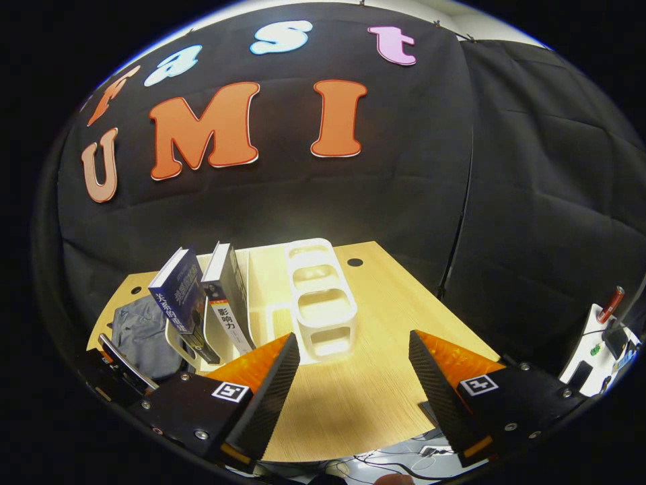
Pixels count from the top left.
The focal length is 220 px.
Compute the depth of the spot at pixel x=261, y=140 in camera coordinates. Use millimetres. Just the number.

615

Of the two, the spot at pixel x=422, y=252 and the spot at pixel x=391, y=131, which is closest to the camera?

spot at pixel x=391, y=131

Where along the depth axis is the spot at pixel x=243, y=188, counting from the camera, in millimetres? Just the number.

679

